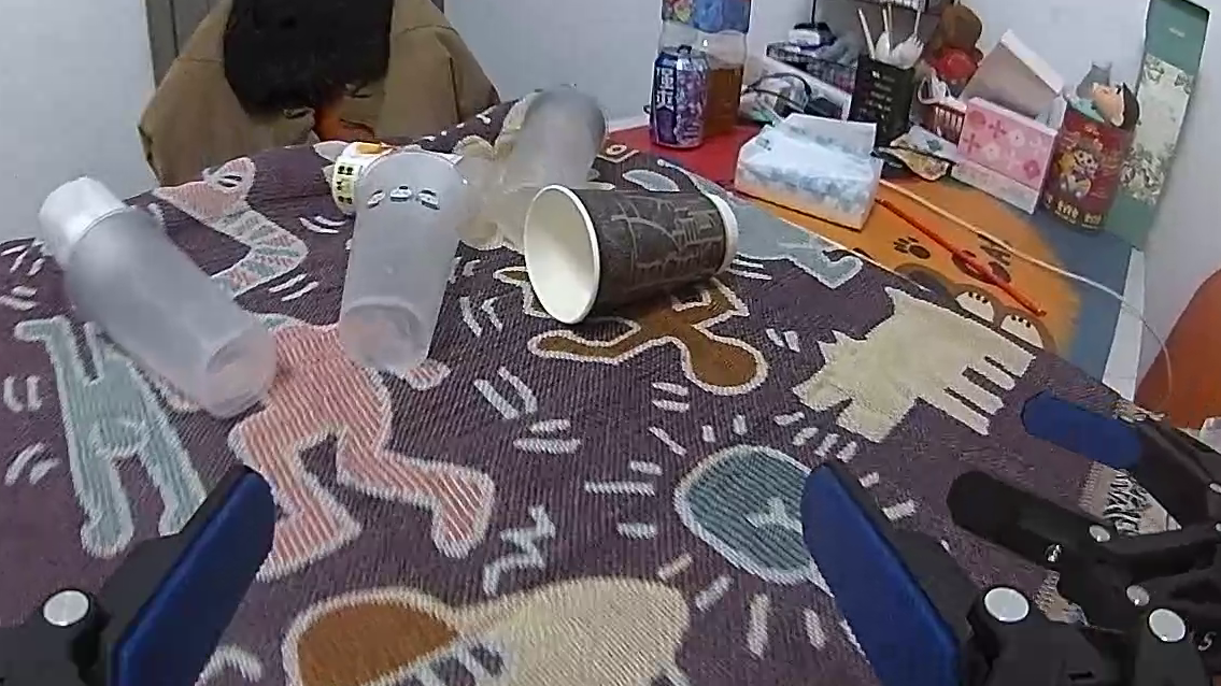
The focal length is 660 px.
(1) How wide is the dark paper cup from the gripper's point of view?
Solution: 7.4 cm.
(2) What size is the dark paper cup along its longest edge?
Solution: 14.5 cm.
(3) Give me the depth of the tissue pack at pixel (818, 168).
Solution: 59.9 cm.
